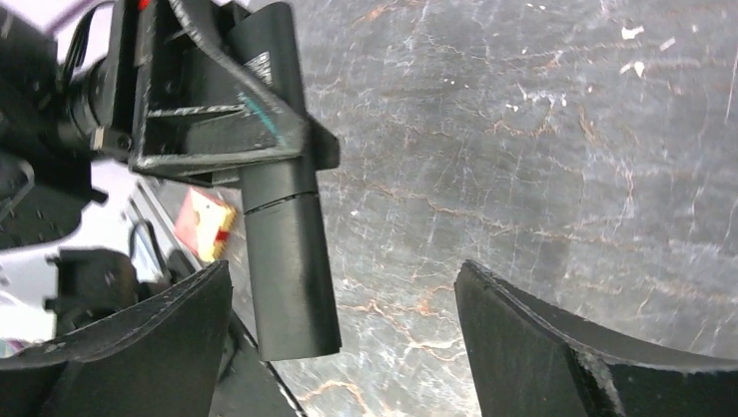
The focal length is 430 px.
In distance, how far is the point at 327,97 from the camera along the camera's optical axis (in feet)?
1.427

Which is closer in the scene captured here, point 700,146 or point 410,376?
point 700,146

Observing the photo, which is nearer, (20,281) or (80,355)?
(80,355)

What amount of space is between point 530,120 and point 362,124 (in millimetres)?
153

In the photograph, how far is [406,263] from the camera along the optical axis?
325 mm

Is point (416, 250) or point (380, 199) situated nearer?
point (416, 250)

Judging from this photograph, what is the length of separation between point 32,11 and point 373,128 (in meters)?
0.474

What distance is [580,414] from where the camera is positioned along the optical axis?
7.1cm

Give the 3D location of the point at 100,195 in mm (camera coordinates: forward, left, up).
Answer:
(287, 185, 9)

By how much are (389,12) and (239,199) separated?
0.824 feet

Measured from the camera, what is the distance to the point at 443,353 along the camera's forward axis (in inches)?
11.35

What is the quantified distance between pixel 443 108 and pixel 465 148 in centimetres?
4.2

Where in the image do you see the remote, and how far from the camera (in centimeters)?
(290,248), 16.8 centimeters

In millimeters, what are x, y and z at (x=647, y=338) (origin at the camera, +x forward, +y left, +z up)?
(222, -141, -66)

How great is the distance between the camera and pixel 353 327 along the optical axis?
34.1cm

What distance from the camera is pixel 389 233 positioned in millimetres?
342

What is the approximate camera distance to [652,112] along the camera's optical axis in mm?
249

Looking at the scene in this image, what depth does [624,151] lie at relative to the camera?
25.2 centimetres
